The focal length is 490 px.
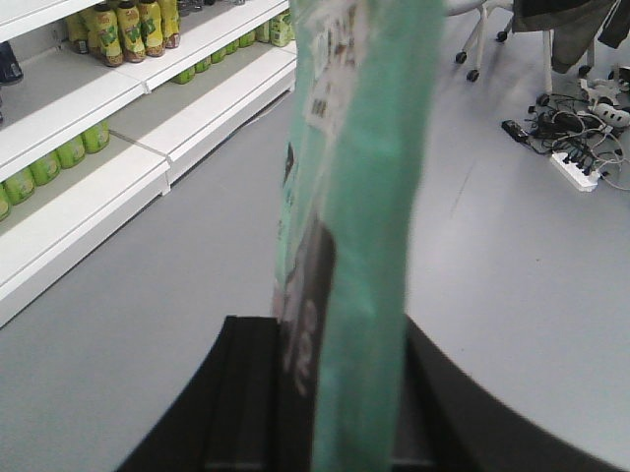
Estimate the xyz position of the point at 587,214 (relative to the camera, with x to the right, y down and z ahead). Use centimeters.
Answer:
(104.0, -2.6, 184.9)

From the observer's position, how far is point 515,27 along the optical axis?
2.303 meters

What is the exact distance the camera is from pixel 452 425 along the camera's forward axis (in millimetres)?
74

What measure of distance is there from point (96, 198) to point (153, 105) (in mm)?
494

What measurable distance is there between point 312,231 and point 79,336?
1.382 metres

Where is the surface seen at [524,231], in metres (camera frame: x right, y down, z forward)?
(0.760, 0.035, 1.747)

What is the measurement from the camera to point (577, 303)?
5.051 ft

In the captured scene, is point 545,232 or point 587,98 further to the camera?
point 587,98

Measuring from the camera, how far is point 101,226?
1.428 metres

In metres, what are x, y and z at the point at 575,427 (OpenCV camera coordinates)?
(0.672, 0.525, 1.248)

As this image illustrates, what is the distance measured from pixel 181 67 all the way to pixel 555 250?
1398mm

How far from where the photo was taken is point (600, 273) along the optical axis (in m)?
1.640

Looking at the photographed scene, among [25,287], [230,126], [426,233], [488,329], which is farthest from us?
[230,126]

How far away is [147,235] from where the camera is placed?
155.6 cm

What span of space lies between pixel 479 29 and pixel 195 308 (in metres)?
1.950

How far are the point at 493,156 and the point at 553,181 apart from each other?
0.824 ft

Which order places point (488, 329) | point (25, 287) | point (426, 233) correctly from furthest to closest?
point (426, 233)
point (488, 329)
point (25, 287)

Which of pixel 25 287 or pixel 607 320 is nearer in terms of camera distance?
pixel 25 287

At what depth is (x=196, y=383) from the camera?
0.091 metres

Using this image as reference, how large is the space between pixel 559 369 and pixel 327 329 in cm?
150.8

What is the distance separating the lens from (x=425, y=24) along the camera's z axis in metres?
0.070

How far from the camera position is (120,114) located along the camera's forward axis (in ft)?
5.614

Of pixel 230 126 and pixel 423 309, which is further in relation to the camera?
pixel 230 126
